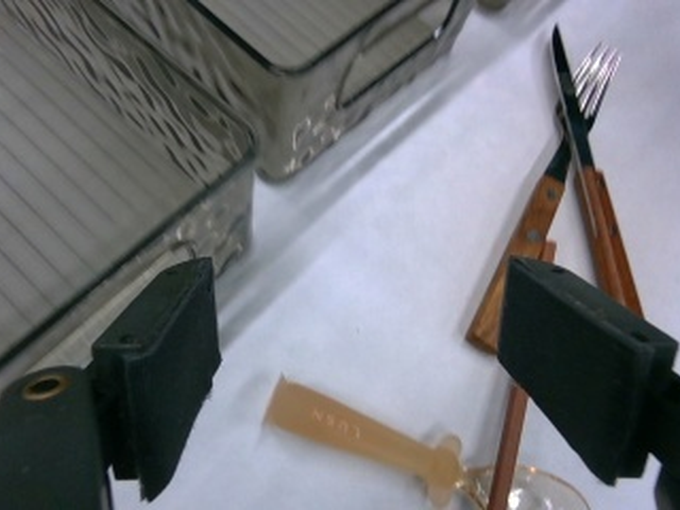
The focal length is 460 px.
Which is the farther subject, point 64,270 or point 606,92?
point 606,92

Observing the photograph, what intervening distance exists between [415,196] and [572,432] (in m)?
0.164

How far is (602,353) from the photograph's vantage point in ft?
0.243

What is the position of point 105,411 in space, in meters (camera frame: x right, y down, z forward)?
(-0.034, 0.023, 0.065)

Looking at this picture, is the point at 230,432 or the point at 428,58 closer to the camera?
the point at 230,432

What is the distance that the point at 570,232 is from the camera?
9.57 inches

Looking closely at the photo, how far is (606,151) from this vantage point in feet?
0.882

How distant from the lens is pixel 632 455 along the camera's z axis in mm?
73

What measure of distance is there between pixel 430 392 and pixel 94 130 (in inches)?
7.75

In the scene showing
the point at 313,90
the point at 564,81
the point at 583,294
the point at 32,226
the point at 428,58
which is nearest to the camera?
the point at 583,294

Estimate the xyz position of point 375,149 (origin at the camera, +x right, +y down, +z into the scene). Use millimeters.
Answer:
(18, -55, 242)

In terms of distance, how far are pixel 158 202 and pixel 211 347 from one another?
13.5cm

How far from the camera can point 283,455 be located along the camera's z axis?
0.179 metres

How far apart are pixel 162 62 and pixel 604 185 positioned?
0.221 meters

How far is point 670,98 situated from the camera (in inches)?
11.61

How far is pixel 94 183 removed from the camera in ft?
0.677

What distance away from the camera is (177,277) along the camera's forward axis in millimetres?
88
